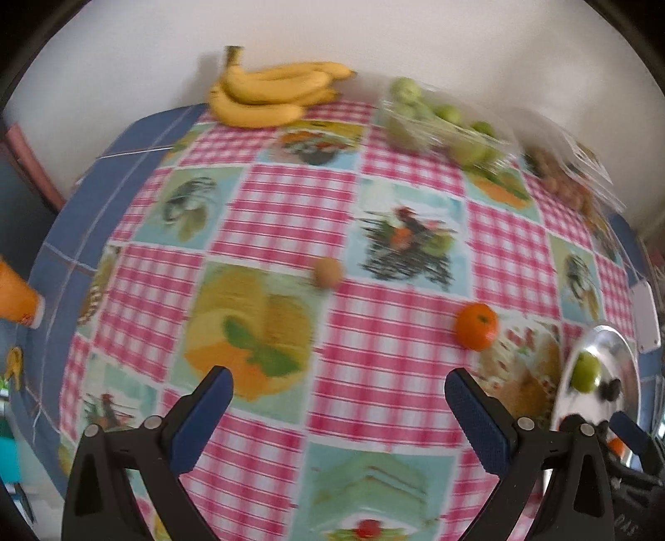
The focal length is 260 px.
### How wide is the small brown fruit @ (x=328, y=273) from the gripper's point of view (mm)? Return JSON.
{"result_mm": 25}

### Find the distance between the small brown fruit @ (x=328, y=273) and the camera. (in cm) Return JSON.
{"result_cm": 19.4}

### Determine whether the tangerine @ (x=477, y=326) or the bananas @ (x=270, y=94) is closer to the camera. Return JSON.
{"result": "tangerine"}

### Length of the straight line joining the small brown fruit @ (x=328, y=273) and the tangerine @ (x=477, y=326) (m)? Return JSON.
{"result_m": 0.121}

